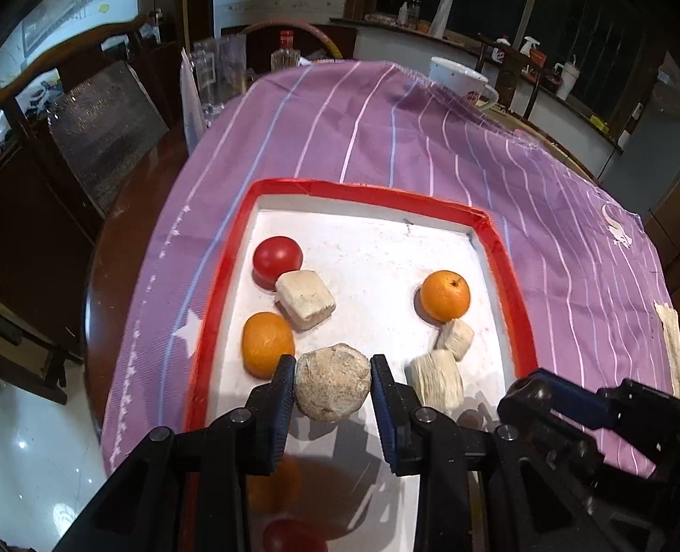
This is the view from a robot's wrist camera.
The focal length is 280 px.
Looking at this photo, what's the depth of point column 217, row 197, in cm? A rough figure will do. It's roughly 21 centimetres from the lens.
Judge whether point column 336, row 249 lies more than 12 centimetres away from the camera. Yep.
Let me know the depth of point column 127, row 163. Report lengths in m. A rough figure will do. Close to 0.40 metres.
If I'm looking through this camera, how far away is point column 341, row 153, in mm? About 244 millimetres from the camera.
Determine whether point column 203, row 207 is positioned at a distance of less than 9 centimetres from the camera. Nope.
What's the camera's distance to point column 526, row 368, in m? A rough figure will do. The camera is 0.15 metres from point column 526, row 368.
